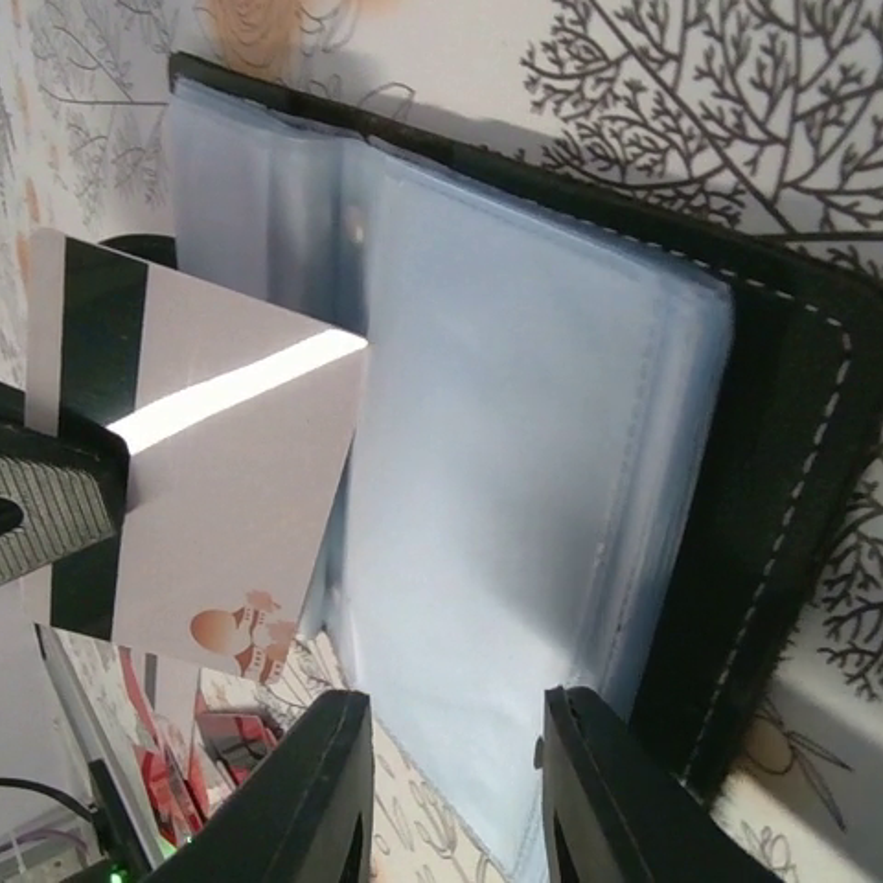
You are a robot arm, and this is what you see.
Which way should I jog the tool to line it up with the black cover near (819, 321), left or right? right
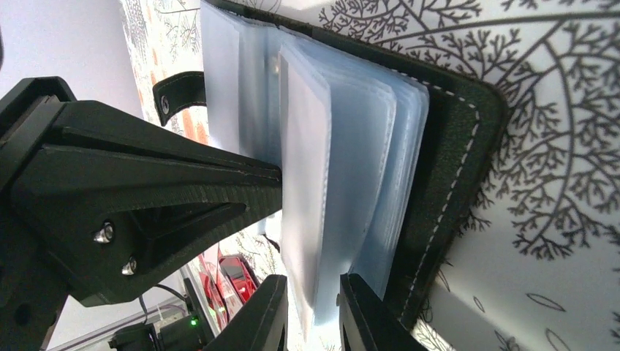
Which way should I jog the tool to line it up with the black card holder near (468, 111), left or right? right
